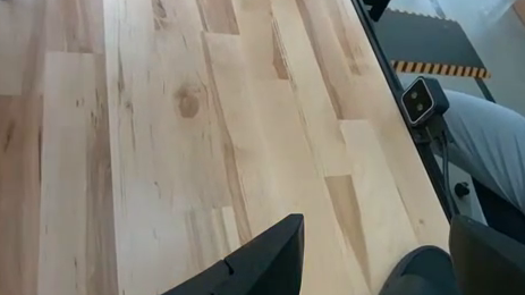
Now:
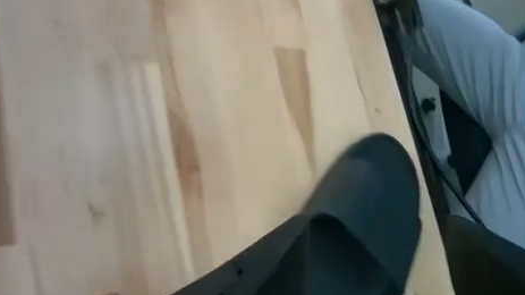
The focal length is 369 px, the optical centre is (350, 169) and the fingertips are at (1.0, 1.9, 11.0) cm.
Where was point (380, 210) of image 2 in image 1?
out of view
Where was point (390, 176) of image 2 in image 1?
[442, 291]
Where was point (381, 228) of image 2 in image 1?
out of view
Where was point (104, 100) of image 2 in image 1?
[192, 242]
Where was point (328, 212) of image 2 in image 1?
out of view
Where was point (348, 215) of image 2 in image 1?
out of view
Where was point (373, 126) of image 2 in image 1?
[420, 239]
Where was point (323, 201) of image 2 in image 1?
out of view
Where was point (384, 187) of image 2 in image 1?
out of view
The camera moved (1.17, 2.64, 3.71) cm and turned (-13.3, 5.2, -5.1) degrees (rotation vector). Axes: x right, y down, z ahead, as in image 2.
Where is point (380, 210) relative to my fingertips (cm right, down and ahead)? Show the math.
Same point in image 1: out of view, so can't triangulate
Depth by eye ≈ 28.8 cm
Right of the camera = (x − centre x) × depth / focal length = (380 − 350) × 28.8 / 369 = 2.3 cm
Down from the camera = (y − centre y) × depth / focal length = (210 − 169) × 28.8 / 369 = 3.2 cm
From the fingertips = (right, down, depth) − fingertips = (2.3, 3.2, 28.8) − (1.0, 1.9, 11.0) = (1.3, 1.3, 17.8) cm
Is that point where the fingertips would close? no
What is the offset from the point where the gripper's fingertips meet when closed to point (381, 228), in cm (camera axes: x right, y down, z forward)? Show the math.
Same point in image 1: out of view, so can't triangulate
Depth by eye ≈ 27.9 cm
Right of the camera = (x − centre x) × depth / focal length = (381 − 350) × 27.9 / 369 = 2.3 cm
Down from the camera = (y − centre y) × depth / focal length = (228 − 169) × 27.9 / 369 = 4.5 cm
From the fingertips = (right, down, depth) − fingertips = (2.3, 4.5, 27.9) − (1.0, 1.9, 11.0) = (1.3, 2.6, 16.9) cm
Is that point where the fingertips would close? no
